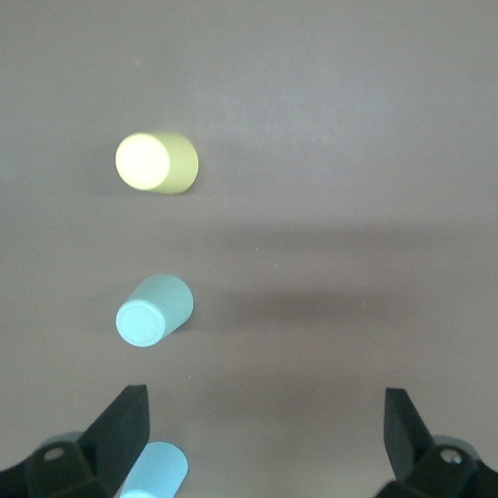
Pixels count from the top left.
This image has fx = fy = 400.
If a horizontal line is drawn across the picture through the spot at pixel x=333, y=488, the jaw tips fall above it.
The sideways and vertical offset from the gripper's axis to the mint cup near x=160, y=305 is 140 mm to the left and 35 mm down.
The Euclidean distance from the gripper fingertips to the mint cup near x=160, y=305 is 320 mm.
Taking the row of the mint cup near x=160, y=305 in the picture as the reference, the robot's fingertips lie below it.
